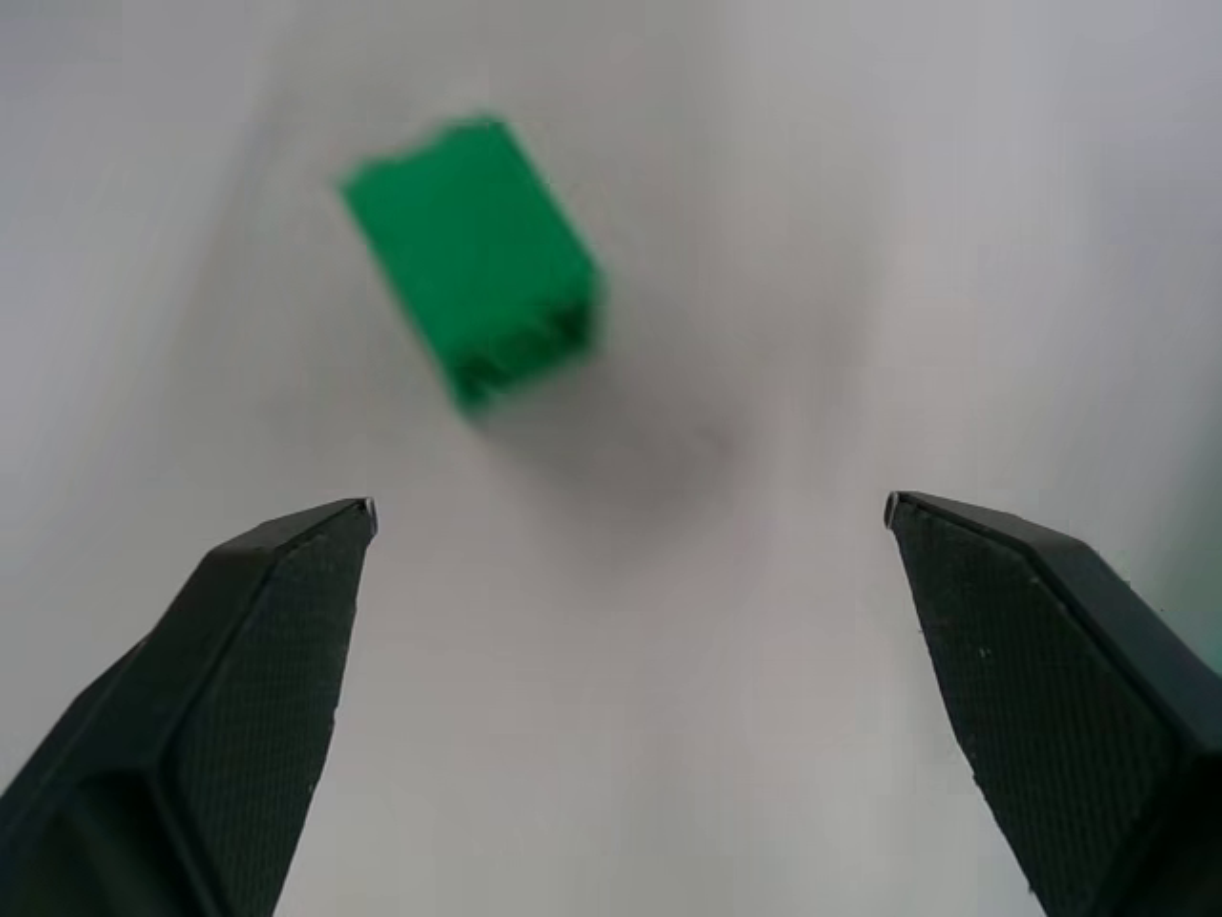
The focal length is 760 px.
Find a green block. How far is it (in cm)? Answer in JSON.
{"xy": [472, 243], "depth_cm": 12.7}
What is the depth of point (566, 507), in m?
0.146
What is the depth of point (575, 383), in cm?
15.3
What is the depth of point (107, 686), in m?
0.060
